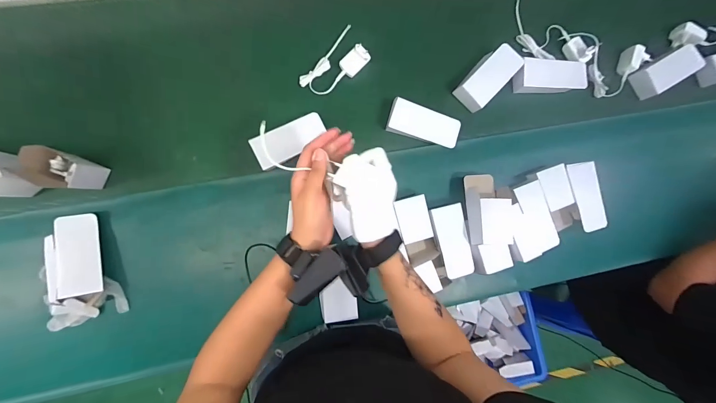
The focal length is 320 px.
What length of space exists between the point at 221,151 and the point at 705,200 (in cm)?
108.5

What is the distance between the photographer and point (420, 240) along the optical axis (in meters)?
0.66

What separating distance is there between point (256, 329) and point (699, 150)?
1.05m

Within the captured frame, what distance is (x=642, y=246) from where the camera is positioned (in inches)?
32.07

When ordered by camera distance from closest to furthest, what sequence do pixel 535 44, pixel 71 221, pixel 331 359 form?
pixel 331 359 → pixel 71 221 → pixel 535 44

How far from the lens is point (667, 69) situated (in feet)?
2.41

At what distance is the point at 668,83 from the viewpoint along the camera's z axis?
738mm

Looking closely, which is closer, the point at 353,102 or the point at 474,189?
the point at 474,189

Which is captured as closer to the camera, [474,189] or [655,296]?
[474,189]

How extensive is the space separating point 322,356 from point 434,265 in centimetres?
28.7

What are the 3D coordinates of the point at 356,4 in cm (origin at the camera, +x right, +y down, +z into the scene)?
(-0.3, -42.4, 68.9)

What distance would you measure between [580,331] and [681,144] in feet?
2.48

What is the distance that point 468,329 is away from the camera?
44.88 inches

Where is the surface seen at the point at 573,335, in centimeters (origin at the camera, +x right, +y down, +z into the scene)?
(84.4, 52.5, 125.5)

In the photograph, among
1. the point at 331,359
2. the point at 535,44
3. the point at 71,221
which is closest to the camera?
the point at 331,359

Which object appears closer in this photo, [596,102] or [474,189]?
[474,189]

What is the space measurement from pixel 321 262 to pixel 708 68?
3.400 feet

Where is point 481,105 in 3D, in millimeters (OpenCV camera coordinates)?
(262, -205, 682)

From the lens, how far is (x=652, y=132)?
81.3 cm

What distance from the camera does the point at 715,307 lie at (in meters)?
0.68

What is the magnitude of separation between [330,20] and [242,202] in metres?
0.45

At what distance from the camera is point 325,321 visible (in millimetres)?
610

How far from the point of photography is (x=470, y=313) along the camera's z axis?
1113 millimetres
